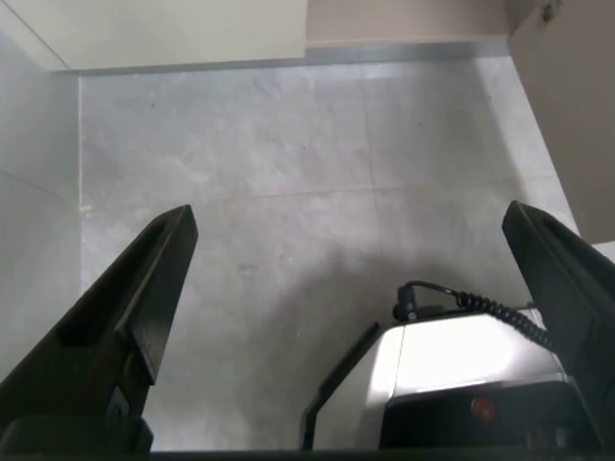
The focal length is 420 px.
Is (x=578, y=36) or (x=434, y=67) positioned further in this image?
(x=434, y=67)

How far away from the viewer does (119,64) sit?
28.44 inches

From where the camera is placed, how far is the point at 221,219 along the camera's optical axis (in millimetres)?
814

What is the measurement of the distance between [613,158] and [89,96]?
93.8cm

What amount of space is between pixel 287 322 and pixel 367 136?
0.407 metres

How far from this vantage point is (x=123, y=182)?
2.683 ft

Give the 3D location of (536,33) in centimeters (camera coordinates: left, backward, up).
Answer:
(-39.0, -69.3, 33.6)

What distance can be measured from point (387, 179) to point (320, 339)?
0.344 metres

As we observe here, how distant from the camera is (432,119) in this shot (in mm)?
866

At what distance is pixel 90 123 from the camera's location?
0.831 meters

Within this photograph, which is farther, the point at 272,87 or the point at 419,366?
the point at 272,87

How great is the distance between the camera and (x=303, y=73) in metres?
0.870

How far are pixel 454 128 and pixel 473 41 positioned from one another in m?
0.171

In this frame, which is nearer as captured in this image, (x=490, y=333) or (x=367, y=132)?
(x=490, y=333)

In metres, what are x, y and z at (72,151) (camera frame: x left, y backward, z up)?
(0.443, -0.792, 0.149)

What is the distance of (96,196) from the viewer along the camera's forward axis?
2.662 ft

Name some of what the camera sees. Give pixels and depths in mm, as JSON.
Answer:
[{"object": "grey floor tiles", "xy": [296, 167], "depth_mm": 838}]

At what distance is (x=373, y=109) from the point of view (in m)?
0.864
